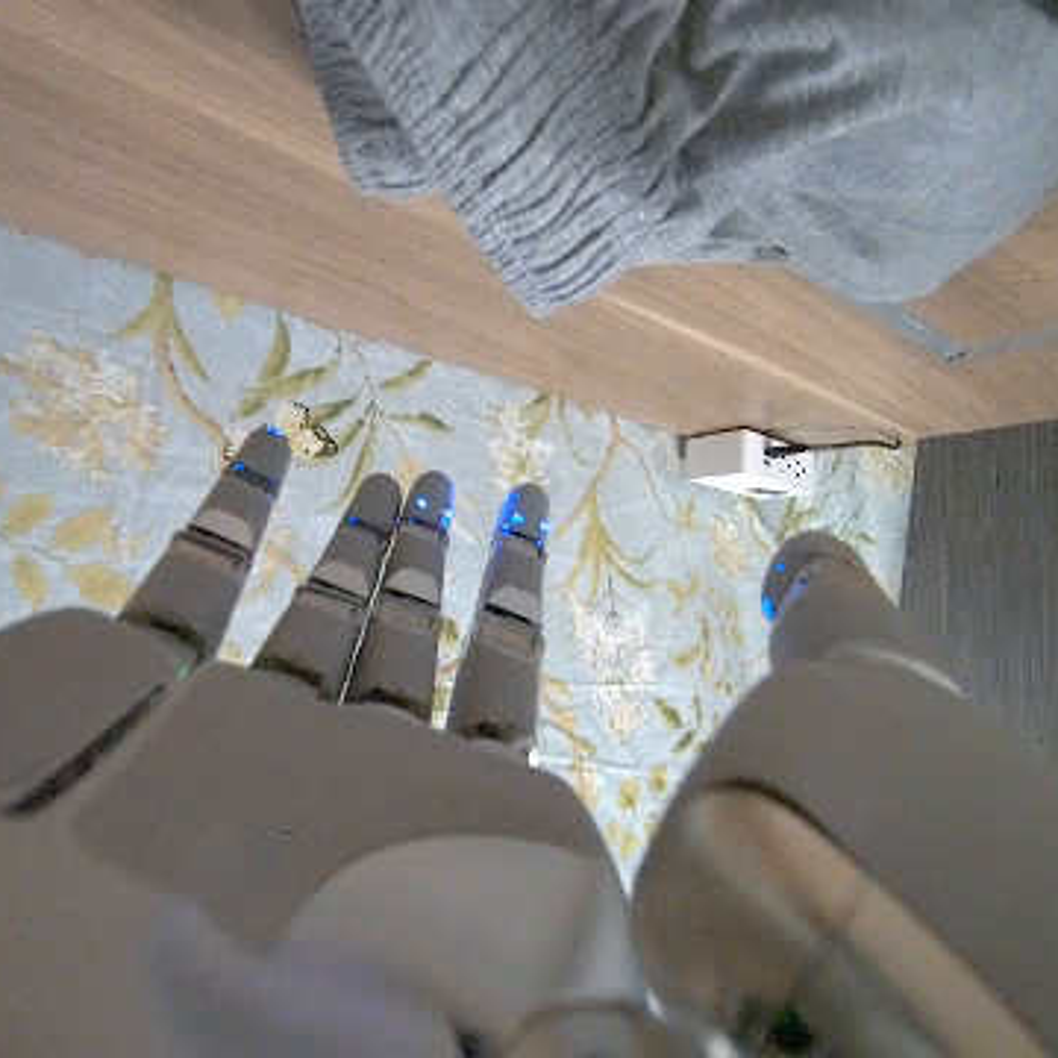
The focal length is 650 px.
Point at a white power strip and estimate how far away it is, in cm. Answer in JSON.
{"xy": [730, 465], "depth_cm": 68.3}
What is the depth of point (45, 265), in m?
0.396
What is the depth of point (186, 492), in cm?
43.5
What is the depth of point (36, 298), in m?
0.393
